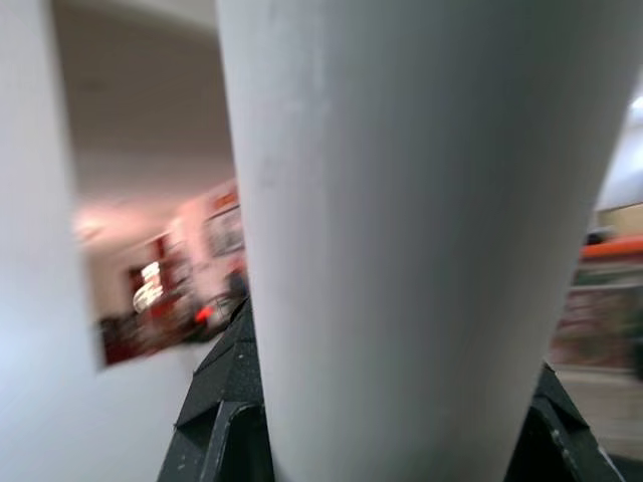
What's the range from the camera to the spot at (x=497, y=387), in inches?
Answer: 2.4
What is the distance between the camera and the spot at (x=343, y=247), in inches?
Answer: 2.0
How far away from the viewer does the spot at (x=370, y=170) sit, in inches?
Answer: 1.8
